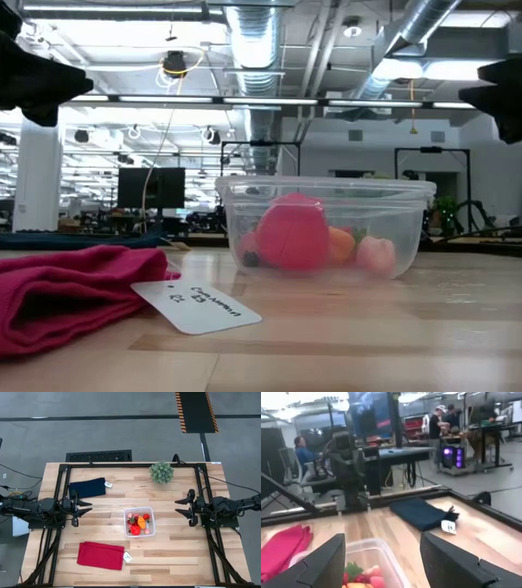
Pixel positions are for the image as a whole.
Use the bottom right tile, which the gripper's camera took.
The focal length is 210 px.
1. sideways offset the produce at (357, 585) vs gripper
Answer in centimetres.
2.0 to the left
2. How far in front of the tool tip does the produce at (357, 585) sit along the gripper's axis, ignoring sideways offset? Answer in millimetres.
160
